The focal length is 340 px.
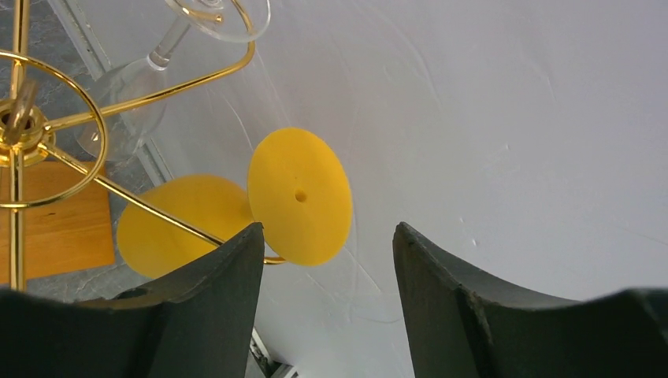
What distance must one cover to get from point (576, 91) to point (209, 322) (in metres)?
0.225

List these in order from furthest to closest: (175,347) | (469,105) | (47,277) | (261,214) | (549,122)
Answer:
(47,277) > (469,105) > (549,122) > (261,214) > (175,347)

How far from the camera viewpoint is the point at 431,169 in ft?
0.879

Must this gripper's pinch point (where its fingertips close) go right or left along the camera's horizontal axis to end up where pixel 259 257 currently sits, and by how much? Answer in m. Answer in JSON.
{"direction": "left", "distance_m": 0.027}

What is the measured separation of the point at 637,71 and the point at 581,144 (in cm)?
4.5

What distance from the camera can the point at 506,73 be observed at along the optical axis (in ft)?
0.698

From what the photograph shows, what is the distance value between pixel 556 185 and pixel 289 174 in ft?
0.573

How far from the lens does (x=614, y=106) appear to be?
189 mm

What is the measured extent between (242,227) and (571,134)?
0.697 feet

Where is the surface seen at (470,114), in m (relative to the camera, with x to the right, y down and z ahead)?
(0.096, -0.052, 0.235)

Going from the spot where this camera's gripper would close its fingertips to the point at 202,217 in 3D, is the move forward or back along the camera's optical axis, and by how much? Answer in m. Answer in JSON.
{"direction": "forward", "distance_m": 0.072}

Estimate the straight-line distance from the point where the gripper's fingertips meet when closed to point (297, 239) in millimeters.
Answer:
31

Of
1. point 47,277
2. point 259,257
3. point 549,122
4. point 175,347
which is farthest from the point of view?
point 47,277

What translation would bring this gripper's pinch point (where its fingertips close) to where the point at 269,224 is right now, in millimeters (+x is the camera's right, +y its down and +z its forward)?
(-29, 0, 16)

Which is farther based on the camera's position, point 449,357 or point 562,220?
point 562,220

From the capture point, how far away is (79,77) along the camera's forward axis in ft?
1.361

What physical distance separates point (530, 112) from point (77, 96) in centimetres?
48.1

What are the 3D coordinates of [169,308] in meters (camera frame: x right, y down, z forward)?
(-0.030, 0.022, 0.062)

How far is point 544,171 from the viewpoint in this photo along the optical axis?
0.222m

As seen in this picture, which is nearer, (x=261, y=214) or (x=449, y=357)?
(x=449, y=357)

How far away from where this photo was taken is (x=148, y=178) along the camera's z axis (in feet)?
1.479

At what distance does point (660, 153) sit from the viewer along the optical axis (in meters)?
0.186

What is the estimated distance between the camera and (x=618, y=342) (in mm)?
37

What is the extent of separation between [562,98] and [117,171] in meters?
0.465

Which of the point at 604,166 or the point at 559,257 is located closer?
the point at 604,166

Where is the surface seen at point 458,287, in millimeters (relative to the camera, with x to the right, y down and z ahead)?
(29, 22, 79)

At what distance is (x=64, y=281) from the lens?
0.366 meters
